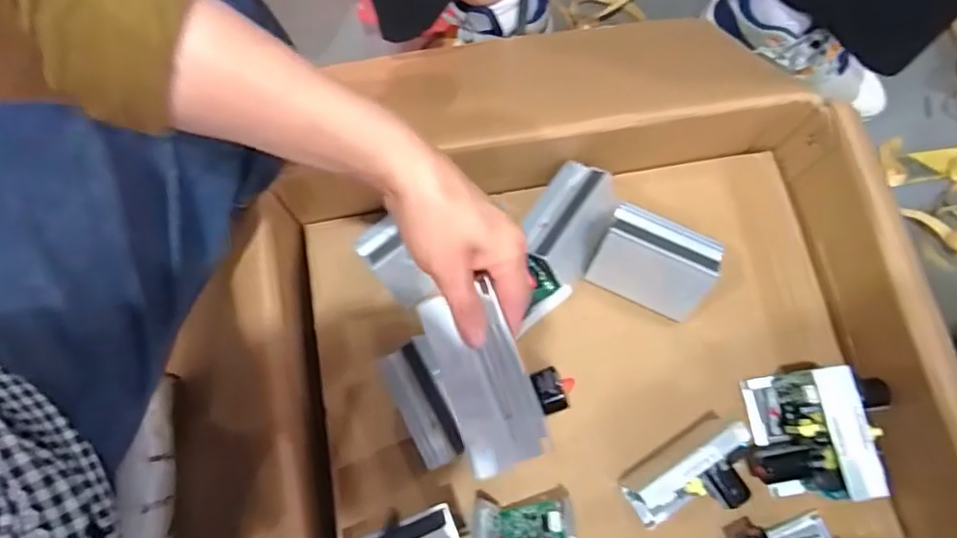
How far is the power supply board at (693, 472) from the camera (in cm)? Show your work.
Edge pixels: (620, 490), (749, 490)
Real size ≈ 11.9 cm
Size in pixels = 749 - 620 = 129 px
Focal length ≈ 560 px
Depth = focal length · real size / size in pixels = 560 · 11.9 / 129 = 51.7 cm
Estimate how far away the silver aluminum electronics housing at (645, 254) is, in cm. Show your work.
Edge pixels: (603, 239), (712, 288)
Real size ≈ 12.1 cm
Size in pixels = √((712 - 603)² + (288 - 239)²) = 120 px
Depth = focal length · real size / size in pixels = 560 · 12.1 / 120 = 56.5 cm
